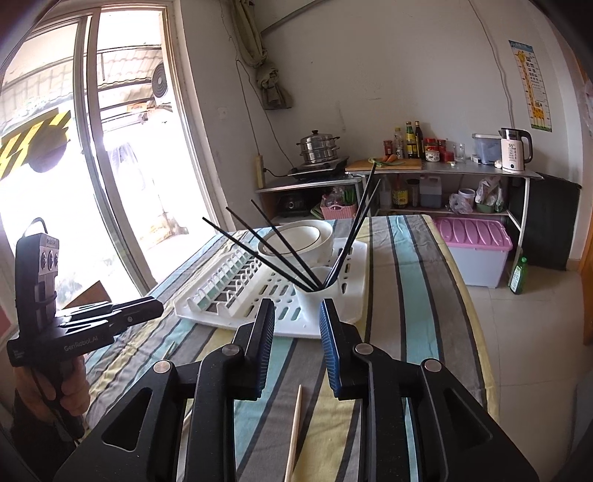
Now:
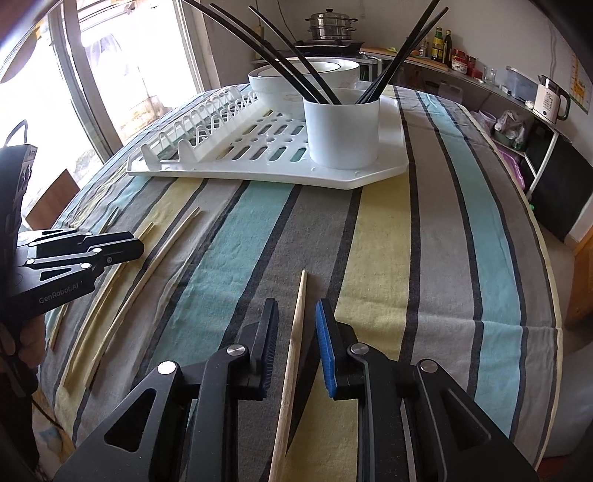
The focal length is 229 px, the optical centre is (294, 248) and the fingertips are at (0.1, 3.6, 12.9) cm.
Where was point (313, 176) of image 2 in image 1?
[304, 332]
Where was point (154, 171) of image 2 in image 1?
[199, 320]
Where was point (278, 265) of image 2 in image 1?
[287, 384]
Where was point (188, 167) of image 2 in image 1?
[225, 321]
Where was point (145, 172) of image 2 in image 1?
[191, 319]
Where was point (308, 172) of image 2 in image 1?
[301, 329]
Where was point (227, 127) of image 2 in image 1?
[247, 288]
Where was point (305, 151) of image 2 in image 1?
[300, 310]
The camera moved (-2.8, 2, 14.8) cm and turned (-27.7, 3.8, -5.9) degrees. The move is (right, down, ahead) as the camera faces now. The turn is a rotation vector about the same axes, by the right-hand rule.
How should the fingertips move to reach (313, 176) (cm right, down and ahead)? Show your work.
In image 1: (304, 332)
Lens distortion: too large to triangulate
Depth ≈ 17.6 cm
Right of the camera ≈ 1.5 cm
Down from the camera ≈ -5.8 cm
From the fingertips = (right, down, depth) − fingertips = (1.5, -5.8, 17.6) − (0.1, 3.6, 12.9) = (1.4, -9.4, 4.7) cm
Would closing now pinch that exact spot? no
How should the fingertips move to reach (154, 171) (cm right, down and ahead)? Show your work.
In image 1: (199, 320)
Lens distortion: too large to triangulate
Depth ≈ 23.4 cm
Right of the camera ≈ -17.5 cm
Down from the camera ≈ -9.7 cm
From the fingertips = (right, down, depth) − fingertips = (-17.5, -9.7, 23.4) − (0.1, 3.6, 12.9) = (-17.6, -13.3, 10.5) cm
Would closing now pinch that exact spot? no
